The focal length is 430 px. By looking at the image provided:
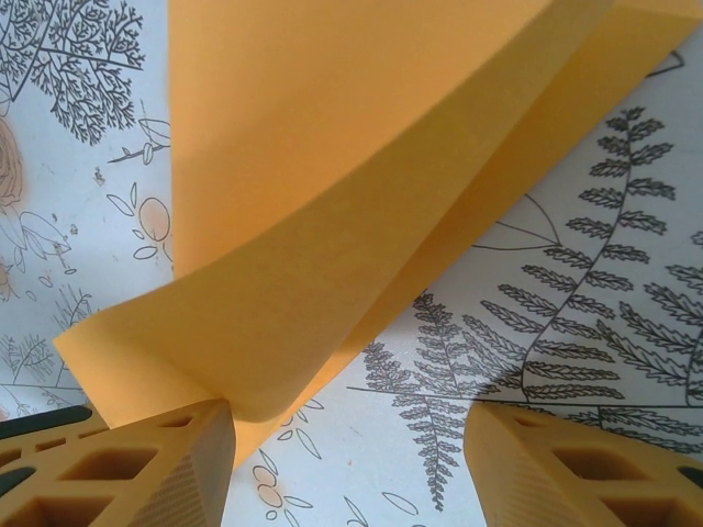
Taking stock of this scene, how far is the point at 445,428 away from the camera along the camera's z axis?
0.10 m

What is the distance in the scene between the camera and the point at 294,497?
5.15 inches

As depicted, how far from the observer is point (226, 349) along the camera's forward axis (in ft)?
0.28

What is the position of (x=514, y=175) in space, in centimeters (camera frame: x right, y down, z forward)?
(2.6, -1.4, 6.8)

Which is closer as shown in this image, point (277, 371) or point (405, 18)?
point (405, 18)

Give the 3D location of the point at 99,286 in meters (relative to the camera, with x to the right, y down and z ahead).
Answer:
(-0.082, 0.008, 0.139)

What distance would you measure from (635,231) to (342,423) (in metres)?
0.08

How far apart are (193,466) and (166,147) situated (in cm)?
7.2

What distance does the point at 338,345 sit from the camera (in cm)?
9.1

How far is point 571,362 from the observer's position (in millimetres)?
77

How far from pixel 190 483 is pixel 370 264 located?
48mm

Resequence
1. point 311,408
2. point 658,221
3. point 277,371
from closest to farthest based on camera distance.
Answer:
point 658,221 < point 277,371 < point 311,408

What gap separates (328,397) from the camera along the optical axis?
0.11 meters

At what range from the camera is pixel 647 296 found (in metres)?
0.07

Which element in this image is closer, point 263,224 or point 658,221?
point 658,221

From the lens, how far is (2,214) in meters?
0.15

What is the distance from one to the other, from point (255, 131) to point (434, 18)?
0.130 feet
